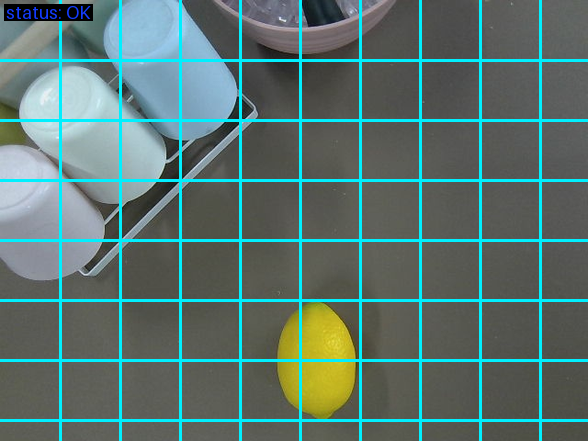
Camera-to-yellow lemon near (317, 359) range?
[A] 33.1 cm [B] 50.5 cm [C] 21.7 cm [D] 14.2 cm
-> [A]
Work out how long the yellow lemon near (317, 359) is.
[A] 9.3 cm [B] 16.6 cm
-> [A]
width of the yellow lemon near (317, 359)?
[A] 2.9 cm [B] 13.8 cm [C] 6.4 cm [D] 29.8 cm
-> [C]
